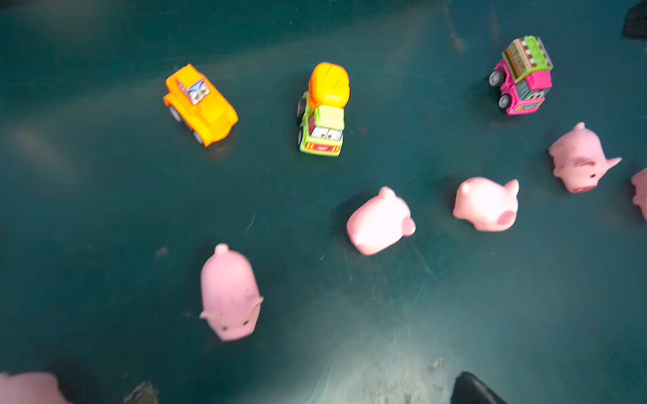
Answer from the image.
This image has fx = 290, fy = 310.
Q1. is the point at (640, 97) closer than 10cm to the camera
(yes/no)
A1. No.

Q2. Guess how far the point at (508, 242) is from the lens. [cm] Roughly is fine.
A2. Its depth is about 24cm.

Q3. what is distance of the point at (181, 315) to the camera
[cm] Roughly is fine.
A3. It's 17cm away.

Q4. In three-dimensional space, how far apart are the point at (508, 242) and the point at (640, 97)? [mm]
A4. About 231mm apart.

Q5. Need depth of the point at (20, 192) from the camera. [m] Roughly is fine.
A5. I'd estimate 0.16m.

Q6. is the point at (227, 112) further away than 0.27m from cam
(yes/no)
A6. No.

